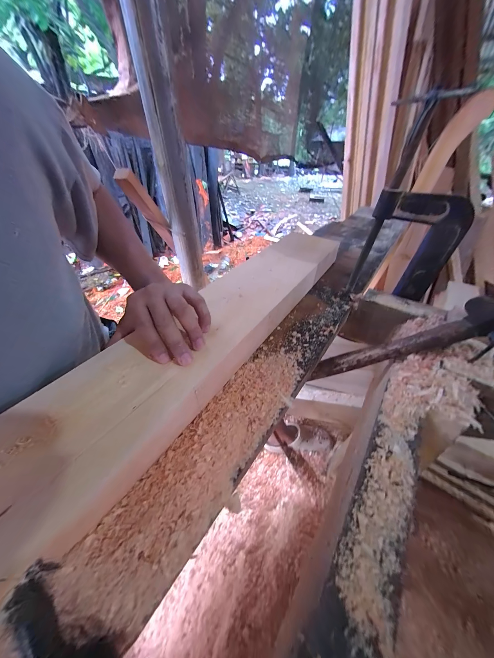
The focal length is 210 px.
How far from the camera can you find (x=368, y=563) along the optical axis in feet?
0.524

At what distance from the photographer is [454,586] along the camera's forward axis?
1.234 feet

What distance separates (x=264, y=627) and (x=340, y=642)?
1.363 ft

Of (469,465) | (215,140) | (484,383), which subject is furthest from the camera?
(215,140)

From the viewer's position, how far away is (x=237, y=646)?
1.215 feet

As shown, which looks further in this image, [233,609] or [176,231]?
[176,231]

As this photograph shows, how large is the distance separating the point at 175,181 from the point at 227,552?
963 mm

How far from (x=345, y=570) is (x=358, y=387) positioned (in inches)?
22.31

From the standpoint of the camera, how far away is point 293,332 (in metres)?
0.353

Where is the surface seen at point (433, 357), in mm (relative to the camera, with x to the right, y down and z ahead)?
(245, 38, 275)

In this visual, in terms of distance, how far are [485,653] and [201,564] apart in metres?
0.515

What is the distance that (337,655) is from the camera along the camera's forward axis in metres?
0.134

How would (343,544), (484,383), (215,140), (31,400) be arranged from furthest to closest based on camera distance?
(215,140), (484,383), (31,400), (343,544)

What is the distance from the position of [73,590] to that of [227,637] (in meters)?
0.447

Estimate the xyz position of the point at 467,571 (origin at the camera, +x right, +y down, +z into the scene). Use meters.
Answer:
(0.406, 0.447, 0.386)

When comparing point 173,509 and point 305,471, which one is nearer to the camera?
point 173,509

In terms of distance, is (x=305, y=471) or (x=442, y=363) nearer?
(x=442, y=363)

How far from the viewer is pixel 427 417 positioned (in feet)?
0.808

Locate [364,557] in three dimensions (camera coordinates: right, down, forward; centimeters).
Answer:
(9.1, 17.7, 16.2)

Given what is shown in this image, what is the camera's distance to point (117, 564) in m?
0.153

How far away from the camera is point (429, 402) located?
0.245 m

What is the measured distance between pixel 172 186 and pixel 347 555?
790 mm

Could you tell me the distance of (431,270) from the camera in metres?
0.349
